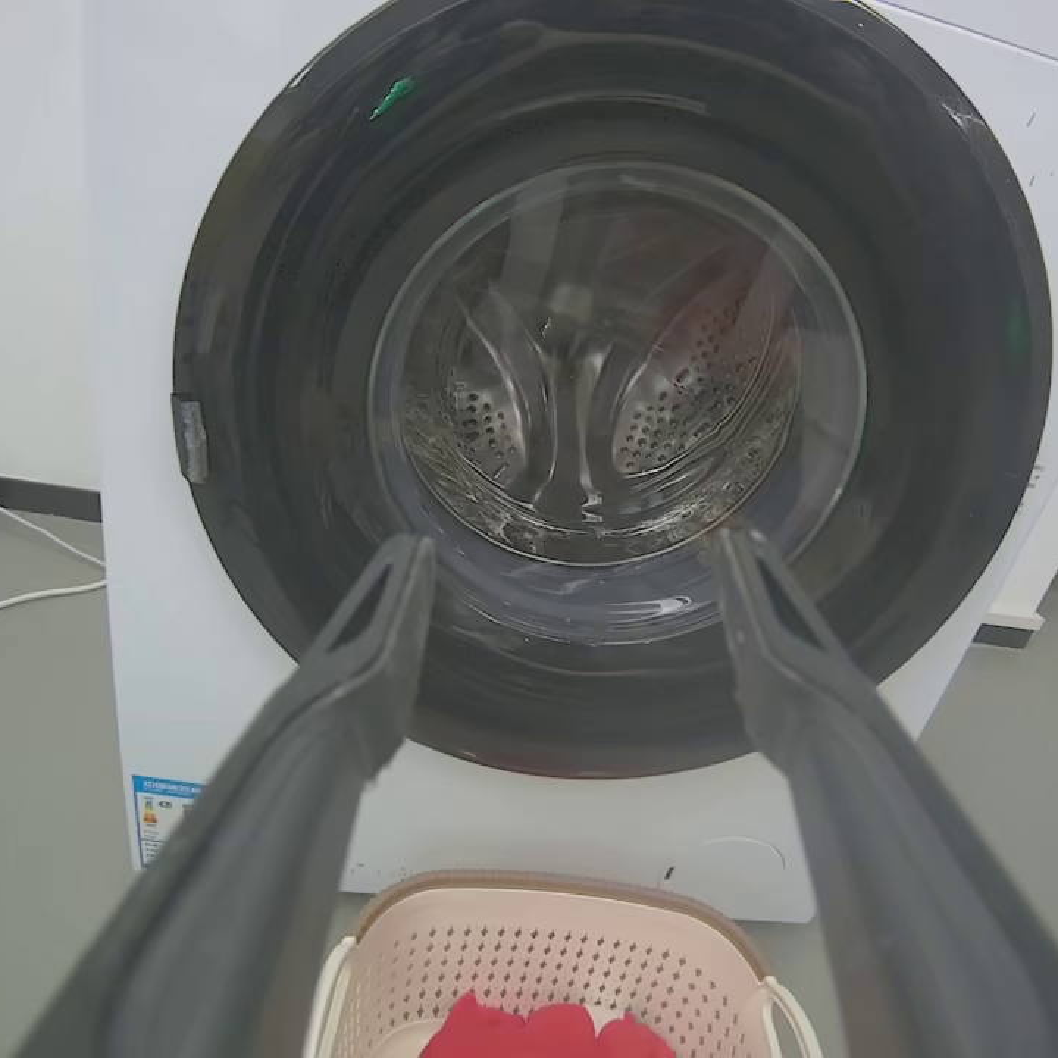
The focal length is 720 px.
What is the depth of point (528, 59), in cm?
33.0
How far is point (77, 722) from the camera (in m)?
0.749
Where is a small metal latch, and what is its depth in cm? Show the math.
Location: (191, 435)
Edges: (186, 398), (196, 484)
Span in pixels = √((196 − 186)² + (484 − 398)²) = 87 px
Actual span ≈ 4.8 cm
Distance = focal length × actual span / span in pixels = 720 × 4.8 / 87 = 39.7 cm
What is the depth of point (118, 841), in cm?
64.3
